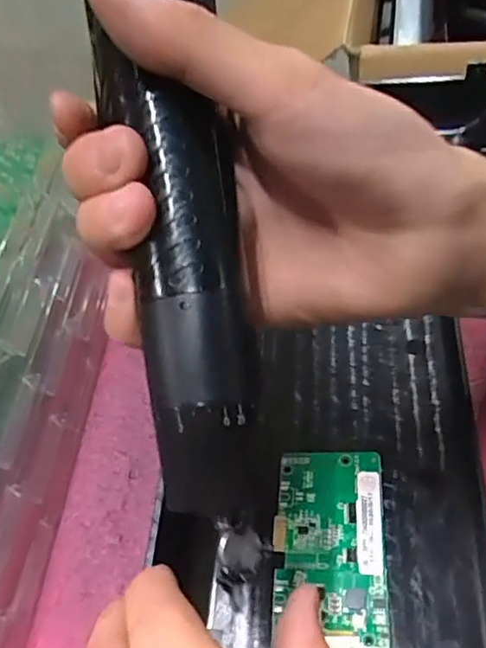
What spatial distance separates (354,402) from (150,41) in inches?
7.83

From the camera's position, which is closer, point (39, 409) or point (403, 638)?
point (403, 638)

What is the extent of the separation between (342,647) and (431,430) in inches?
4.64

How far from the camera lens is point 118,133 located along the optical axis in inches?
7.02

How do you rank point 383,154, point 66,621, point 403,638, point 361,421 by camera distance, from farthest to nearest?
point 361,421
point 66,621
point 403,638
point 383,154

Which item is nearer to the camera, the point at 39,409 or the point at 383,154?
the point at 383,154

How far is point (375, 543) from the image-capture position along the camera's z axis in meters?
0.255

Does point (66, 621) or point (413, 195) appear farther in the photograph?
point (66, 621)

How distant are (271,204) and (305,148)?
1.48 inches

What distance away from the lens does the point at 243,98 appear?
0.574 feet

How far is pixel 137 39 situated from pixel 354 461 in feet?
0.642

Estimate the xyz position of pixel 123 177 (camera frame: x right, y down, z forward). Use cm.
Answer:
(-3.3, -4.0, 17.9)

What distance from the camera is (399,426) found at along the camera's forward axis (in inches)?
11.79

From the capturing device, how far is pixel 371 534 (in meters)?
0.258

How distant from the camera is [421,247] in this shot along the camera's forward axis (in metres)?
0.191

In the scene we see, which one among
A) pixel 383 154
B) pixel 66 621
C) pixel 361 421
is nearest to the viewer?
pixel 383 154

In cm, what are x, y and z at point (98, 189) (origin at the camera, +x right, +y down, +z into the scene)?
(-4.1, -3.7, 18.4)

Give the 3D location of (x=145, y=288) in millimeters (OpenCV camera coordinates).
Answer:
(-28, -10, 185)

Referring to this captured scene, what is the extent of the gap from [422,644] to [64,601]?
0.159m

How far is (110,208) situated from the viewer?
0.592 ft

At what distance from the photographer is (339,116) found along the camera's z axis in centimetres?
17.4

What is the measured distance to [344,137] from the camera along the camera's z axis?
0.175 m
